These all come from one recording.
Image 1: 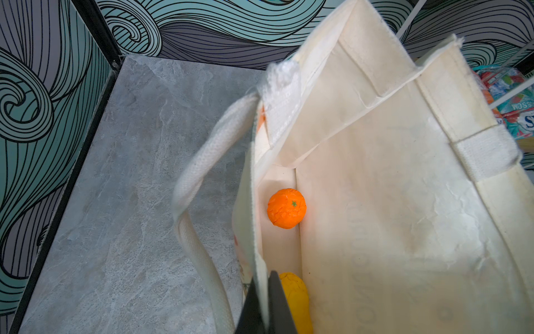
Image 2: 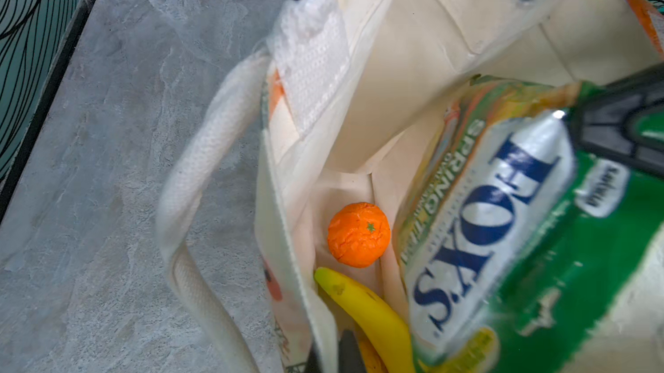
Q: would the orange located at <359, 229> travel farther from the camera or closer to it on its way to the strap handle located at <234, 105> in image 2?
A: closer
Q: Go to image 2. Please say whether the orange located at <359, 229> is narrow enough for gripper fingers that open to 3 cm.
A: no
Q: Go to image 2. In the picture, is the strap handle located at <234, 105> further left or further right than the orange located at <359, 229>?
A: left
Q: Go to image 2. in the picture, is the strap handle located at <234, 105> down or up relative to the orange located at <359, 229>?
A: up
